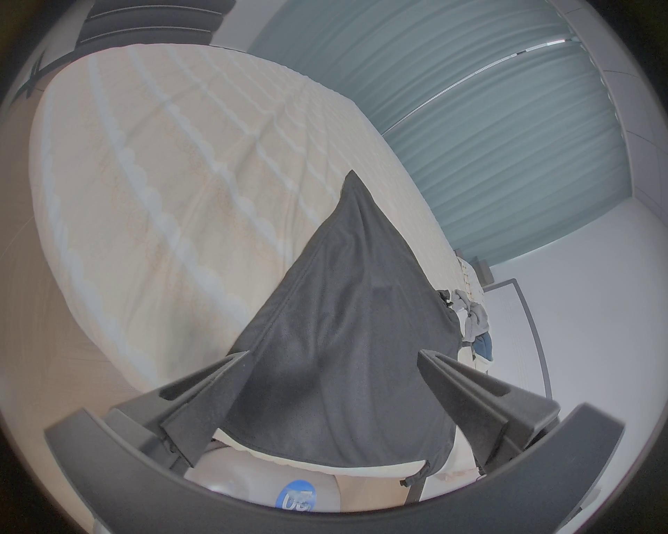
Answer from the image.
Distance of pixel 275,326 from the lens? Answer in a sentence. In camera coordinates, pixel 275,326 has a depth of 13.6 cm.
Pixel 310,427 or pixel 410,387: which one is farther away from the camera? Answer in a sentence. Comparing how far pixel 310,427 and pixel 410,387 are from the camera, the farther is pixel 410,387.
Say how much deeper pixel 260,121 sits than pixel 300,266. Answer in a sentence. Pixel 260,121 is more remote from the camera than pixel 300,266 by 3.8 cm.
How far does pixel 249,243 lie from the point of view of this shot? Answer in a sentence. The range from the camera to pixel 249,243 is 15.2 cm.
Tell me the distance from the viewpoint to pixel 386,407. Answer in a sentence. The camera is separated from pixel 386,407 by 18.7 cm.
In the actual world, pixel 410,387 is how far from pixel 300,266? Answer in a sentence. The actual distance between pixel 410,387 and pixel 300,266 is close to 25.5 cm.
